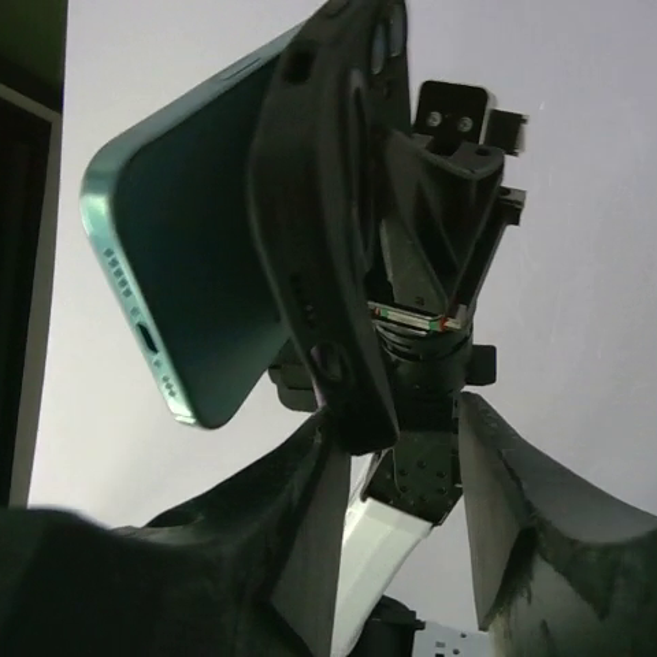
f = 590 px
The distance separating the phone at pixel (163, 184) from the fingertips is 7.6 cm.
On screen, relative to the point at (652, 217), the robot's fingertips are lower.
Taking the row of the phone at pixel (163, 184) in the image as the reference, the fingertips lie below it.
